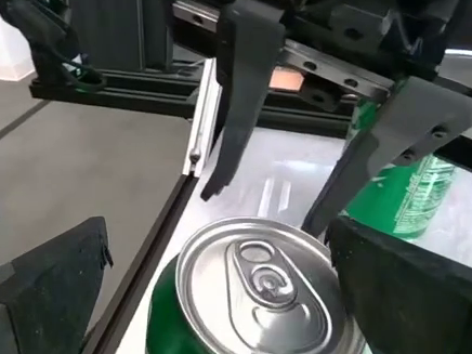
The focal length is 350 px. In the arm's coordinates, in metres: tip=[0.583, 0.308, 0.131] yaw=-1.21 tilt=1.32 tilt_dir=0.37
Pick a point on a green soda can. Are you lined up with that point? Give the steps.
Green soda can: at (396, 202)
Spot straight below the gripper: below the picture
Error right in the picture ≈ 0.114 m
Error up in the picture ≈ 0.085 m
Picture right, in the arm's axes = (cos(yaw), sin(yaw)) = (cos(-1.21), sin(-1.21)) = (0.353, -0.936)
Picture up, in the arm's axes = (-sin(yaw), cos(yaw)) = (0.936, 0.353)
Move = error right * picture right + error up * picture up = 0.114 * (0.353, -0.936) + 0.085 * (0.936, 0.353) = (0.120, -0.077) m
New position = tip + move = (0.583, 0.308) + (0.120, -0.077) = (0.703, 0.231) m
Distance to move = sqrt(0.120^2 + (-0.077)^2) = 0.143 m
Lined up (within 0.02 m)? 0.143 >= 0.02, so no
